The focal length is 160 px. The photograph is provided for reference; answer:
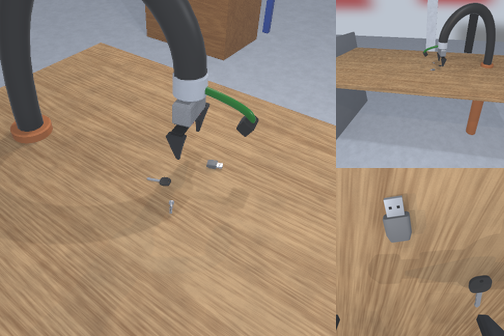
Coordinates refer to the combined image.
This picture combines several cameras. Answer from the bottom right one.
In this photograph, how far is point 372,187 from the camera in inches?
3.91

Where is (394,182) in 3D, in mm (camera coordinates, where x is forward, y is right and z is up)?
(99, -16, 44)

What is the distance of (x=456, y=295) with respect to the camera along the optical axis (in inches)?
6.78

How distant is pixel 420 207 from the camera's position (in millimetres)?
111

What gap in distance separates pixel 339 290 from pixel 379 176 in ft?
0.38

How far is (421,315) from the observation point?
0.617 feet

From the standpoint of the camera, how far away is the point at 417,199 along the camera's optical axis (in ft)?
0.35

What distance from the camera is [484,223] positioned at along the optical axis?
0.12 metres

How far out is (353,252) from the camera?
0.13 meters

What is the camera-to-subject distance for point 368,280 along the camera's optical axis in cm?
14.7

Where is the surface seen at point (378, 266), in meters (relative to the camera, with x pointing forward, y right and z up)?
(0.138, -0.037, -0.013)

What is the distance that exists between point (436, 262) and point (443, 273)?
0.051 feet

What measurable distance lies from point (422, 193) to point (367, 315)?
0.15 m
